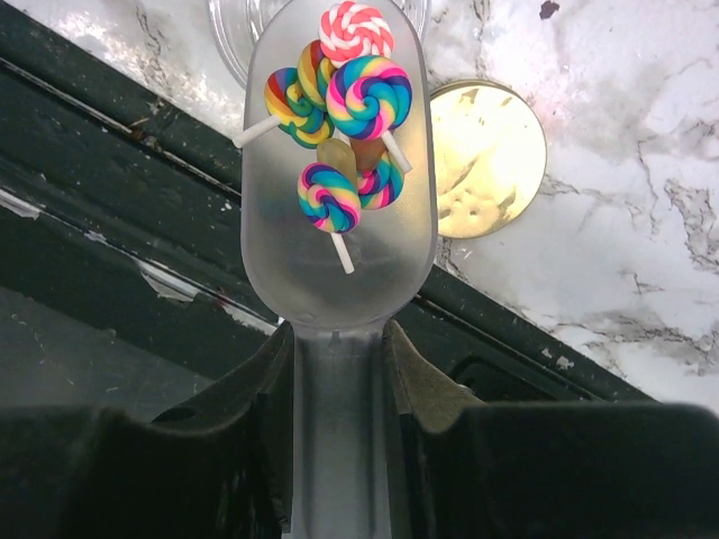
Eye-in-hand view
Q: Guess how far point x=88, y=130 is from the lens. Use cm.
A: 23.3 cm.
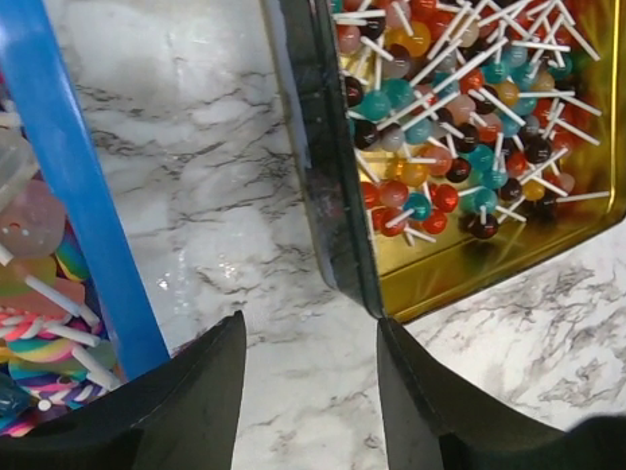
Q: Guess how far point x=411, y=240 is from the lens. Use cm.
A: 28.3 cm.
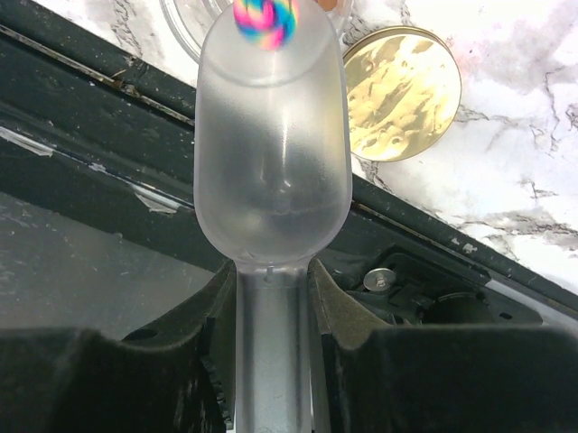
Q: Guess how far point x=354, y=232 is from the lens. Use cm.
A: 30.3 cm.
